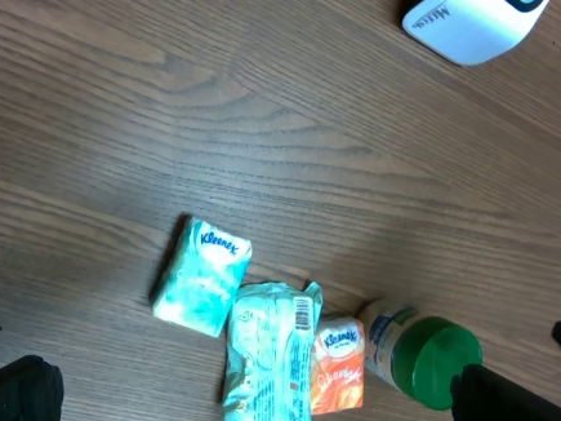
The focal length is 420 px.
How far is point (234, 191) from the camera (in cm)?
32.7
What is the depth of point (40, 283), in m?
0.288
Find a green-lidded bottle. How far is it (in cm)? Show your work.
Pixel: (422, 349)
Endpoints: (393, 384), (434, 317)
Apparent size = √((434 − 393)² + (384 − 317)²) = 79 px
Actual size ≈ 6.0 cm
Depth = focal length × actual size / apparent size = 420 × 6.0 / 79 = 31.9 cm
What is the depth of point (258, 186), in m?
0.333
